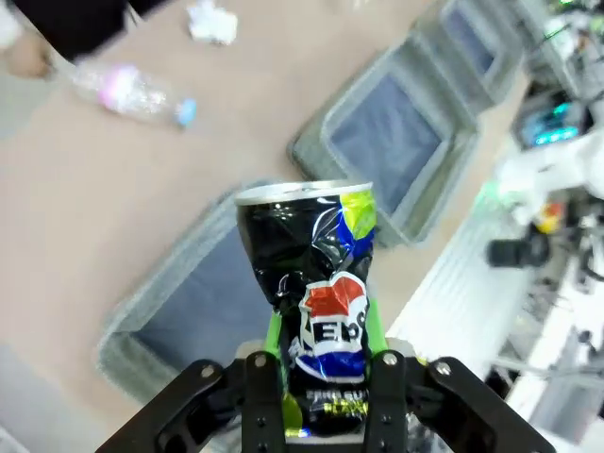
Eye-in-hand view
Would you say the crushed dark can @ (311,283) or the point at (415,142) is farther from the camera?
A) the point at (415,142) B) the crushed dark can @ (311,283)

A) the point at (415,142)

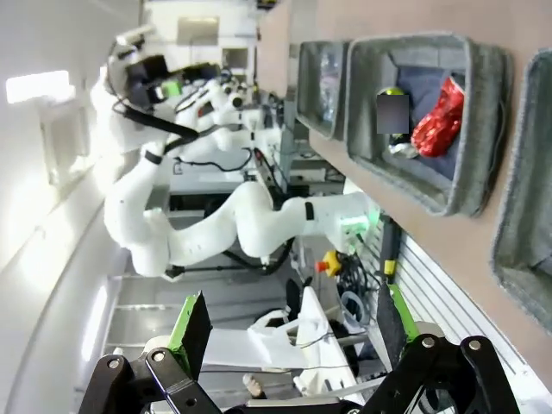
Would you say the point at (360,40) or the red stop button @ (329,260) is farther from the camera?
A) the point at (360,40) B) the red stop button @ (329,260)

B) the red stop button @ (329,260)

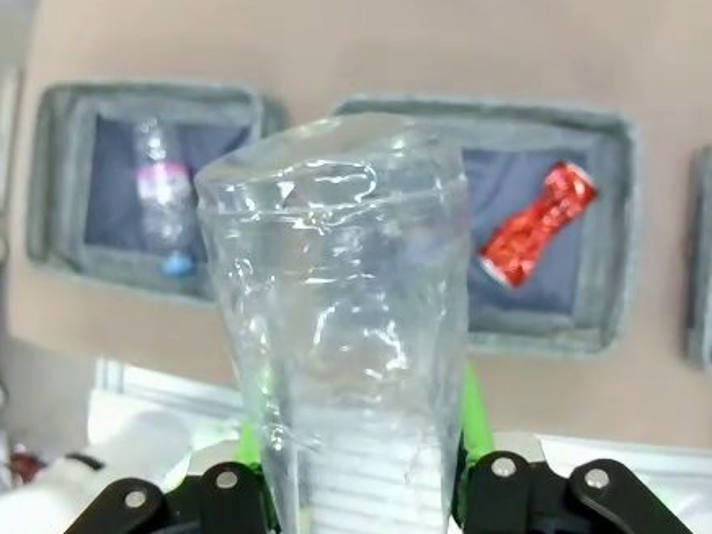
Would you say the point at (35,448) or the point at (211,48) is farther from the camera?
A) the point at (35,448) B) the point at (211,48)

A) the point at (35,448)

